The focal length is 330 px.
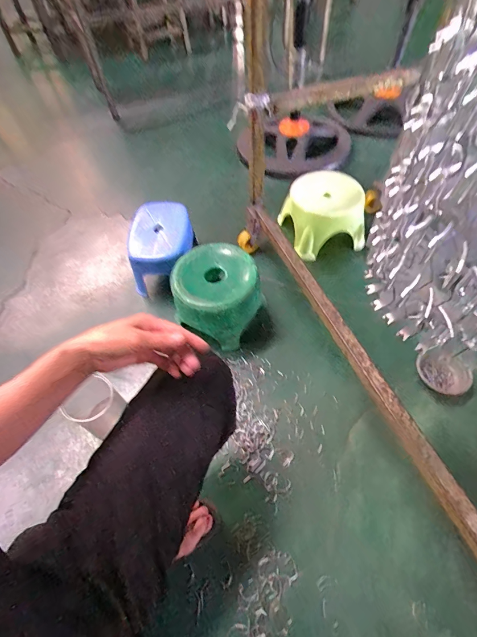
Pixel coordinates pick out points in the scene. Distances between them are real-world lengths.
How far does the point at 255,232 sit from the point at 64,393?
0.75 m

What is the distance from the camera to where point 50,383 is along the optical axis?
37.9cm

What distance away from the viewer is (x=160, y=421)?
18.38 inches

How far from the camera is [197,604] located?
0.56 meters

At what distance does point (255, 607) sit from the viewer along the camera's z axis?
559mm

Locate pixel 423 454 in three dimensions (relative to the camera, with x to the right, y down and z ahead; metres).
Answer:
(0.306, 0.225, 0.543)

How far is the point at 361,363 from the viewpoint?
63.6 cm

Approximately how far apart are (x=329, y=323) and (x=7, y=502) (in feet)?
2.46

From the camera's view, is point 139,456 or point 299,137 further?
point 299,137

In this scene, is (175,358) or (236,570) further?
(236,570)

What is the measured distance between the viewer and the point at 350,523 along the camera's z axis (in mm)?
626

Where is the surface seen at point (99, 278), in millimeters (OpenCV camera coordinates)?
(-428, -124, 1014)

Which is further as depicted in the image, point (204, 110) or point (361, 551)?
point (204, 110)

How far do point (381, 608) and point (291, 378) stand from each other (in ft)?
1.43

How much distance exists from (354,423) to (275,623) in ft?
1.26

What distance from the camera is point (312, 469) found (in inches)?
26.50

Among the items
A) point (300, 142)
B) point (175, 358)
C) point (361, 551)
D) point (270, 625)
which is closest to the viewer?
point (175, 358)

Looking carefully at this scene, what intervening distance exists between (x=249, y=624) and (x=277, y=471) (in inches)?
9.55

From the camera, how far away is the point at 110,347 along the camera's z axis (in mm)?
380

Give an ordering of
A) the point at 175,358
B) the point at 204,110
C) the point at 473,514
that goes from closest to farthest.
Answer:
the point at 175,358 < the point at 473,514 < the point at 204,110

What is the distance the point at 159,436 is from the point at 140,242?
2.115 feet

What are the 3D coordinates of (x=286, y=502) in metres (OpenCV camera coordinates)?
(0.095, 0.364, 0.648)

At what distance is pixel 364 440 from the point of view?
2.315 ft
